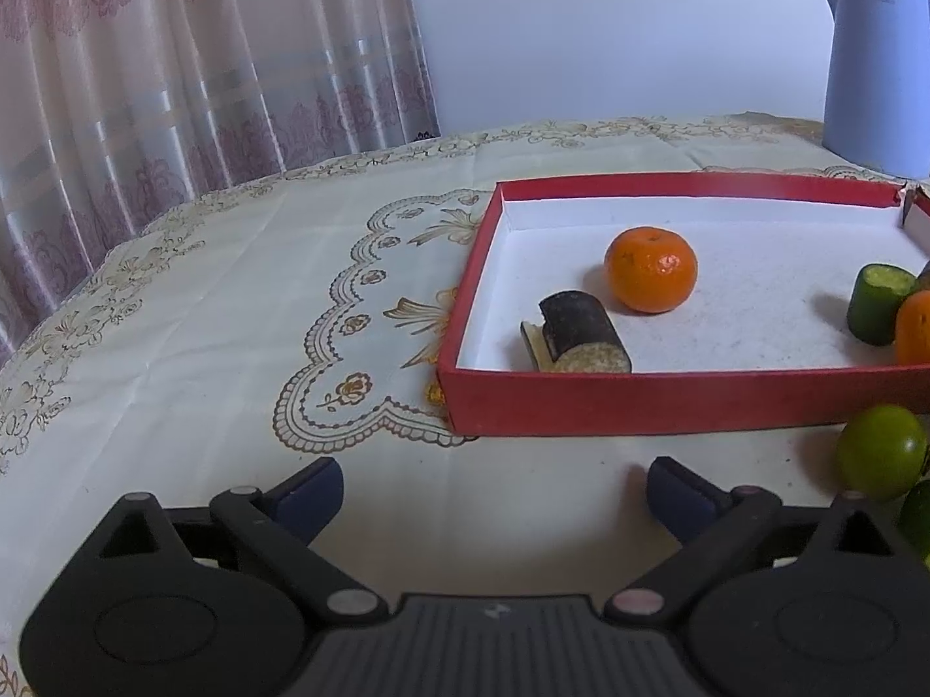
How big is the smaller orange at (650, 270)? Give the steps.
True span ~ 4.0 cm
Edges: (650, 226), (650, 313)
Span in the image = 313 - 226 = 87 px
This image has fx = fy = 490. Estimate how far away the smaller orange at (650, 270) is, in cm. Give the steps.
Depth = focal length * true span / span in the image = 490 * 4.0 / 87 = 22.5 cm
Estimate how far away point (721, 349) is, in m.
0.20
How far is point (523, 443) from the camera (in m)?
0.17
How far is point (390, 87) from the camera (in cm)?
112.2
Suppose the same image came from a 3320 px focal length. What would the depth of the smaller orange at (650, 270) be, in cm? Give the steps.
Depth = focal length * true span / span in the image = 3320 * 4.0 / 87 = 152.6 cm
